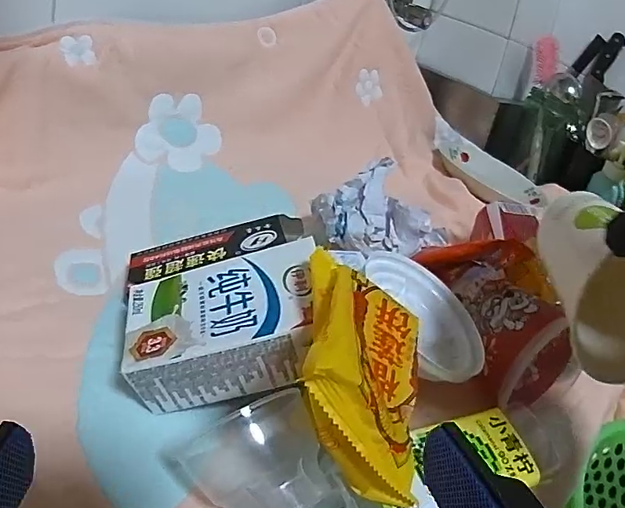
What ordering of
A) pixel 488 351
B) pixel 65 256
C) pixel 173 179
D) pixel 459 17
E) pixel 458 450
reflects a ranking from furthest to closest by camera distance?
pixel 459 17, pixel 173 179, pixel 65 256, pixel 488 351, pixel 458 450

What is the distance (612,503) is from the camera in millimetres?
420

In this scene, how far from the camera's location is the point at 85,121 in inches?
16.12

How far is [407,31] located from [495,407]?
0.63 metres

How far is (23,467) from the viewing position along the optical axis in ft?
0.29

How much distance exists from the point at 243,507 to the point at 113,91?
392 millimetres

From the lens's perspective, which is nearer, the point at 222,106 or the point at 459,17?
the point at 222,106

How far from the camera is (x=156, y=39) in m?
0.44

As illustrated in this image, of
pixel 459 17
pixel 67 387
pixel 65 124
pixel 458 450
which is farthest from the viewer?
pixel 459 17

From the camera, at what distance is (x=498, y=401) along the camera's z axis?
0.901ft

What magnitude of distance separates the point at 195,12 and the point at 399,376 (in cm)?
45.4

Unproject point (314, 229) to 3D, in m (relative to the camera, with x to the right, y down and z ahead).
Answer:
(0.002, -0.022, 0.437)

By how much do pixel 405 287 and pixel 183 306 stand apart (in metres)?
0.13

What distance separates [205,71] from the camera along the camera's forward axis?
49.5cm

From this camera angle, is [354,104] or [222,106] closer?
[222,106]

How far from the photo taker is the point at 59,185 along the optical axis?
0.39 m

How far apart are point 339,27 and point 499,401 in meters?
0.47

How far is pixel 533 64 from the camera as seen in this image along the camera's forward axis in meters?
0.78

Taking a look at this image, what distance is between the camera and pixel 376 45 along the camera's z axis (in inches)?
23.00

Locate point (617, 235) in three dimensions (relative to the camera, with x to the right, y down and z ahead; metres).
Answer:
(0.121, -0.010, 0.163)

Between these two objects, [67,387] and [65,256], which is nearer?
[67,387]

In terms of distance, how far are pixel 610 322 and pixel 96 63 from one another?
446mm

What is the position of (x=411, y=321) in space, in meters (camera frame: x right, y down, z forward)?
(0.047, 0.031, 0.224)
